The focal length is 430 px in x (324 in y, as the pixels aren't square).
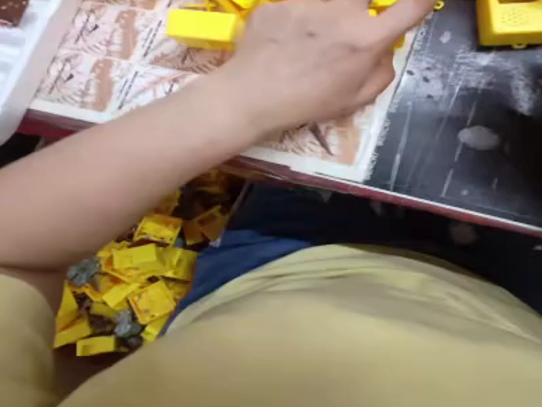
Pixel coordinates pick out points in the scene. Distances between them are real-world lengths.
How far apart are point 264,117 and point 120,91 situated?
139 millimetres

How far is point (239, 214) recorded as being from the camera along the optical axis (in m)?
0.477

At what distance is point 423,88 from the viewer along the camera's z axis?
25.7cm

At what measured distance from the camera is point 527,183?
0.256 meters

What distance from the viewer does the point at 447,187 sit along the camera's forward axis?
10.32 inches

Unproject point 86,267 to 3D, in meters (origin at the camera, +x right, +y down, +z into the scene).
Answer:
(-0.197, 0.085, 0.479)

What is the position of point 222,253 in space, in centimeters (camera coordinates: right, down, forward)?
(-4.8, 6.0, 44.0)

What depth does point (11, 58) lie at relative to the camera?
0.262 metres

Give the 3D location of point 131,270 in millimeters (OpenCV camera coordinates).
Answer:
(-149, 90, 482)

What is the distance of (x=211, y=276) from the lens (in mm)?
455

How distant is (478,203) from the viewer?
0.262 metres

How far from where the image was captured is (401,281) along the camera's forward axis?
0.337 metres

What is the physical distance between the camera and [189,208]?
561 mm
